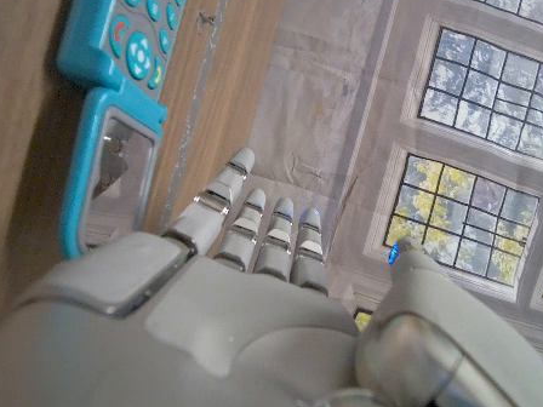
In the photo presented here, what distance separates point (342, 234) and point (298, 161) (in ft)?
0.50

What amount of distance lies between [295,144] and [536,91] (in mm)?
483

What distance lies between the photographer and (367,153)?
50.3 cm

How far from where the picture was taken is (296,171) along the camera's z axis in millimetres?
515

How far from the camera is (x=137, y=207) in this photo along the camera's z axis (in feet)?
0.49

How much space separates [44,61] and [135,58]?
1.34 inches

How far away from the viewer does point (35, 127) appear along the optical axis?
11.6cm

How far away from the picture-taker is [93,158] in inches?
4.38

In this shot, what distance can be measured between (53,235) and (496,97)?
0.68 m

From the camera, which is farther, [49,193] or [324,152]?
[324,152]

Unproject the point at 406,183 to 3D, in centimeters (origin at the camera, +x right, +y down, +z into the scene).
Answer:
(25.7, -3.5, 49.5)

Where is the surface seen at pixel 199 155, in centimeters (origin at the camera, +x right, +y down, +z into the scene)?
(-7.6, -4.7, 29.4)

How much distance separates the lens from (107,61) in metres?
0.11

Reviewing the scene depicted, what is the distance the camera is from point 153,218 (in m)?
0.23

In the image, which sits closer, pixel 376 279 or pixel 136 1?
pixel 136 1

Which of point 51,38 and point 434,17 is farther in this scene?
point 434,17

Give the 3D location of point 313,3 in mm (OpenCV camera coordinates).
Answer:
(84, -365, 535)

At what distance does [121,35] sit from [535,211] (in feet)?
2.27

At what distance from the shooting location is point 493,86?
50.0 cm

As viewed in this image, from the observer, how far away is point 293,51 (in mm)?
532

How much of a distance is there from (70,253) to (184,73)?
0.16m
